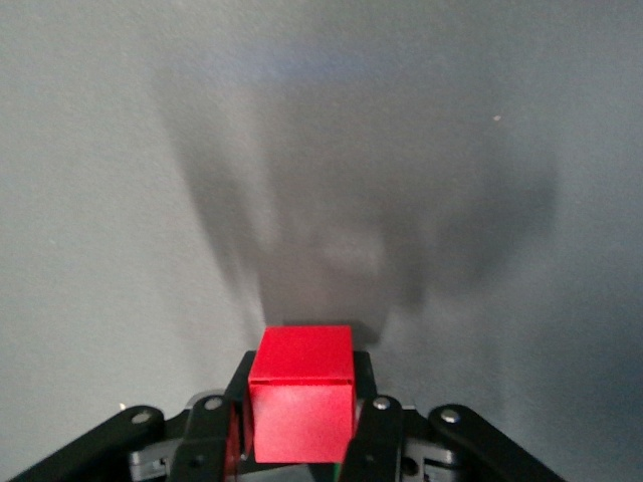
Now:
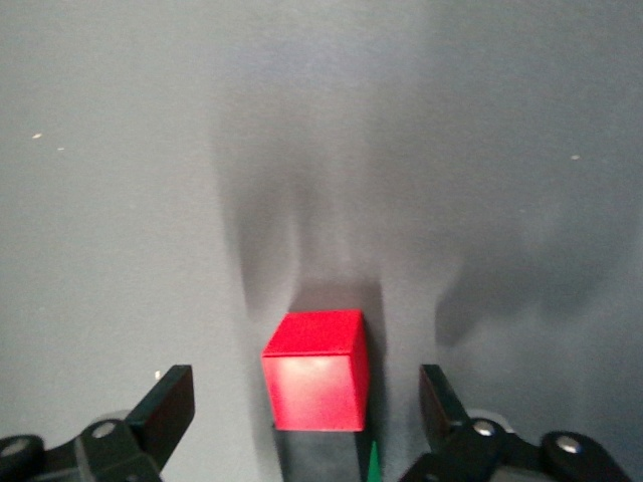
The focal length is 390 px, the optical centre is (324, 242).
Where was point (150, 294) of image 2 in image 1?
[93, 329]
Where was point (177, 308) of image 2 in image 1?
[126, 337]
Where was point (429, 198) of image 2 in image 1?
[361, 181]
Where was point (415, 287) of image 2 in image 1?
[364, 272]
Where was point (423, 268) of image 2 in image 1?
[368, 252]
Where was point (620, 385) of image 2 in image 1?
[569, 327]
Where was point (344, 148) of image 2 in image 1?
[264, 143]
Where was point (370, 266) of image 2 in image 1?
[315, 260]
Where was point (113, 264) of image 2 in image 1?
[45, 305]
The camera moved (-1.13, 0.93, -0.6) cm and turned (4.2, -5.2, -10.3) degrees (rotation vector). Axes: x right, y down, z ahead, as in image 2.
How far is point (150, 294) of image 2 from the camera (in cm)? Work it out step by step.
Same point in image 1: (93, 329)
Lens distortion: small
Corrected for the turn = (93, 329) rotated by (-4.2, 5.2, 10.3) degrees = (122, 316)
Parallax in x = 122 - 150 = -28 px
Pixels from centre = 122 - 324 = -202 px
Depth = (focal length * move right - pixels from centre * move ahead) / parallax = (390 * (-1.13) - (-202) * (-0.6)) / (-28) = (-440.7 - 121.2) / (-28) = -561.9 / (-28) = 20.1 cm
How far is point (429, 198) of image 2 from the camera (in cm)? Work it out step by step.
Same point in image 1: (361, 181)
Lens distortion: small
Corrected for the turn = (361, 181) rotated by (-4.2, 5.2, 10.3) degrees = (404, 220)
Parallax in x = 404 - 429 = -25 px
Pixels from centre = 404 - 324 = 80 px
Depth = (focal length * move right - pixels from centre * move ahead) / parallax = (390 * (-1.13) - 80 * (-0.6)) / (-25) = (-440.7 - (-48)) / (-25) = -392.7 / (-25) = 15.7 cm
